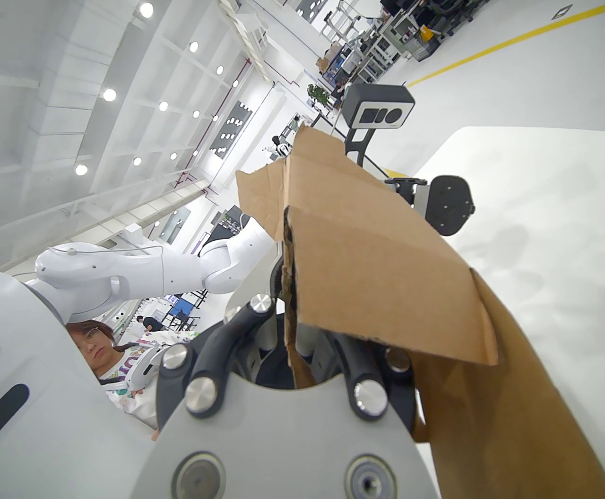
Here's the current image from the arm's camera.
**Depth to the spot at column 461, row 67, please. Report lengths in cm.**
Roughly 195.9 cm

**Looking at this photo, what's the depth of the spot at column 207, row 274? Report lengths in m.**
Roughly 0.508 m

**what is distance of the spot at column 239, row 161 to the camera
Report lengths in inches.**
Roughly 246.4 in

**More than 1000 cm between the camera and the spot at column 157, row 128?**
No

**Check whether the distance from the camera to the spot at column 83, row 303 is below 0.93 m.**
Yes

